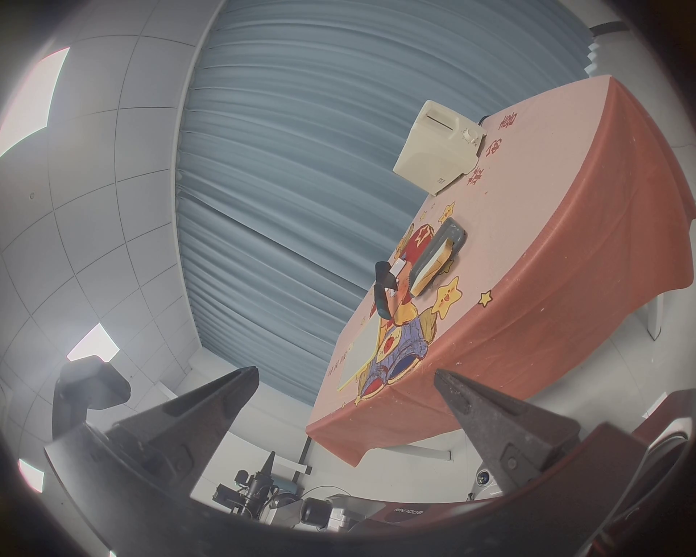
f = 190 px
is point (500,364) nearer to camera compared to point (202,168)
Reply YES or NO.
YES
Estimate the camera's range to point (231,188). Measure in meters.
1.29
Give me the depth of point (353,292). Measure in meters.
1.53
